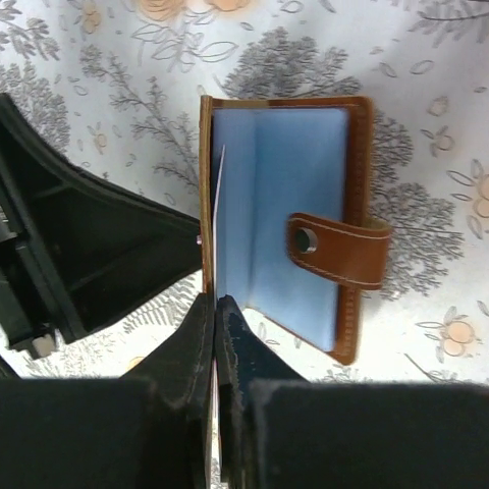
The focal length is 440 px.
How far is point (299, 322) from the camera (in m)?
0.200
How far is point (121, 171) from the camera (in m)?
0.259
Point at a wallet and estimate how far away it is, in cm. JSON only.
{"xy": [294, 239], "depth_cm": 18.6}
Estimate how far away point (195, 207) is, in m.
0.237
